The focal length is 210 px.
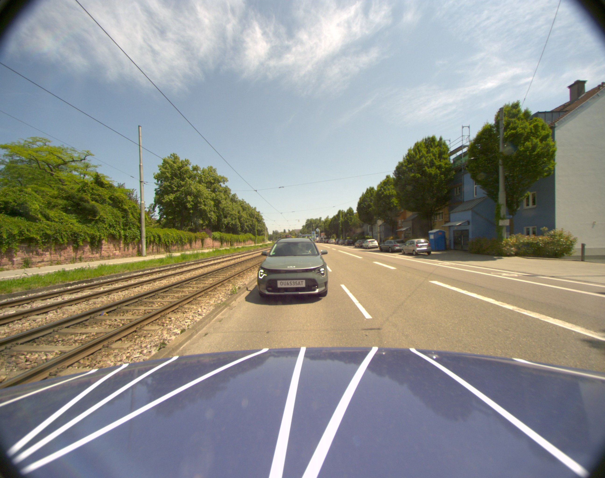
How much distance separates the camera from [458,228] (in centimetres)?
2140

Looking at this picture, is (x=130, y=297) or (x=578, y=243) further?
(x=578, y=243)

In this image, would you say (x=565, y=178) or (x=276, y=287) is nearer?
(x=276, y=287)

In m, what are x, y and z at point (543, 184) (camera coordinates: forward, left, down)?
(15.94, -17.96, -4.24)

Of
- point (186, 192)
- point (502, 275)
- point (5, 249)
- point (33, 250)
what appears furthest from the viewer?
point (186, 192)

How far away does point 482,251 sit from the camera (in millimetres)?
16699

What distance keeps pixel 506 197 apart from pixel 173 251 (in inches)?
1233

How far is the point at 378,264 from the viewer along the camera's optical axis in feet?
41.6

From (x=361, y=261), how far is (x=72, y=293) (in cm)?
1382

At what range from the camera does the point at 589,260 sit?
1519 cm

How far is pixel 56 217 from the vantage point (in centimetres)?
1275

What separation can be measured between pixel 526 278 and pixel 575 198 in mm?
13102

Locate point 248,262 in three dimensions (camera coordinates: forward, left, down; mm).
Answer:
(16598, 4338, 1639)

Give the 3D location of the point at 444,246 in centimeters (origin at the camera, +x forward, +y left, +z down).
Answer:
(2222, -1475, 54)

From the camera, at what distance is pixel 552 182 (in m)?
15.3

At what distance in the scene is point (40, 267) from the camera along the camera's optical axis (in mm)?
11627

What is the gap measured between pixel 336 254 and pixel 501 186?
13450 mm

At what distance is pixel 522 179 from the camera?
14.8m

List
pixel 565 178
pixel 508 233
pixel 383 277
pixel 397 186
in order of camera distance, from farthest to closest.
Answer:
pixel 397 186 → pixel 508 233 → pixel 565 178 → pixel 383 277

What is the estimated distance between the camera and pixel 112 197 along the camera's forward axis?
54.5 ft

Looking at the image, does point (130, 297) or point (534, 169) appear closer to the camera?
point (130, 297)

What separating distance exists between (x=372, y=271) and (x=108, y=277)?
463 inches

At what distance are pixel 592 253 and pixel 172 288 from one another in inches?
1037
